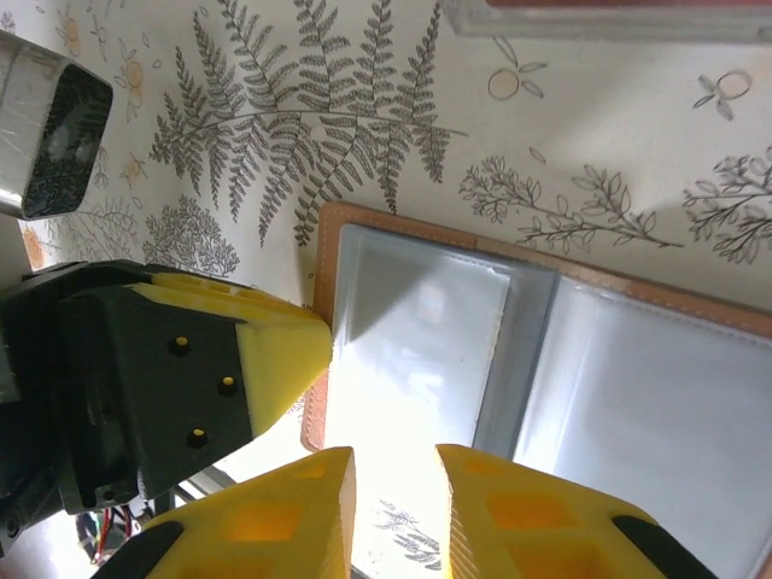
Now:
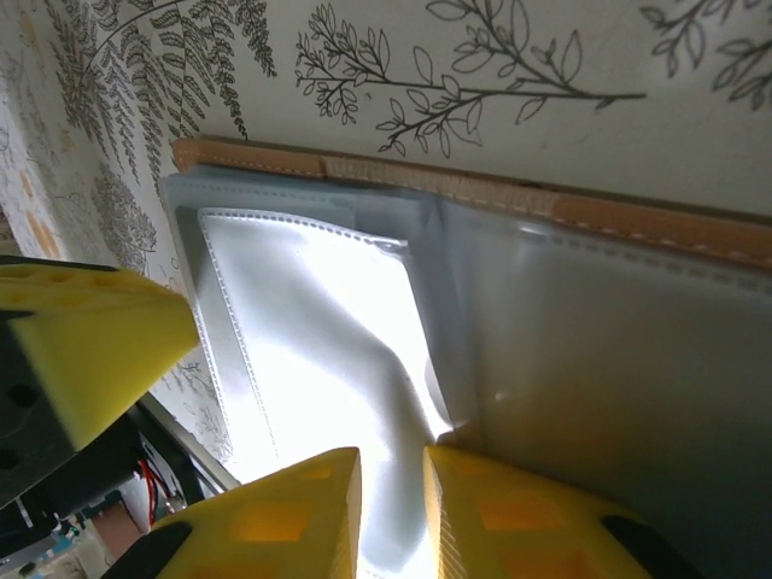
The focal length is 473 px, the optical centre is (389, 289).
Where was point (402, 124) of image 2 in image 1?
[538, 231]
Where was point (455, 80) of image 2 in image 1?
[581, 217]
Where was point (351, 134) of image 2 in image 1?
[496, 229]
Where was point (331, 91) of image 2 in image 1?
[487, 202]
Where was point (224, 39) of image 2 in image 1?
[399, 150]
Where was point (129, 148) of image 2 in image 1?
[237, 193]
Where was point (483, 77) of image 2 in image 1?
[598, 220]
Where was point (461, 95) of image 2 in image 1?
[583, 225]
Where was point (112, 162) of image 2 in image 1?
[204, 198]
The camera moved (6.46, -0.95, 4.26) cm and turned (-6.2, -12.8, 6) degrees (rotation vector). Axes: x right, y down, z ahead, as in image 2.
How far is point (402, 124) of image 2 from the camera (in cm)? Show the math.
Match in image 1: (538, 231)
Lens distortion: small
With the camera's turn undone = (538, 231) rotated by (6.2, 12.8, -6) degrees = (659, 146)
Shift in x = 659 − 402 = 257 px
Pixels from centre = 659 − 389 = 270 px
Depth = (focal length × move right − pixels from centre × move ahead) ÷ shift = (473 × 6.46 − 270 × 4.26) ÷ 257 = (3055.58 − 1150.2) ÷ 257 = 1905.38 ÷ 257 = 7.4 cm
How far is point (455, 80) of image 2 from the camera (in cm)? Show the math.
Match in image 1: (581, 217)
Lens distortion: small
With the camera's turn undone = (581, 217) rotated by (6.2, 12.8, -6) degrees = (713, 121)
Shift in x = 713 − 455 = 258 px
Pixels from centre = 713 − 389 = 324 px
Depth = (focal length × move right − pixels from centre × move ahead) ÷ shift = (473 × 6.46 − 324 × 4.26) ÷ 258 = (3055.58 − 1380.24) ÷ 258 = 1675.34 ÷ 258 = 6.5 cm
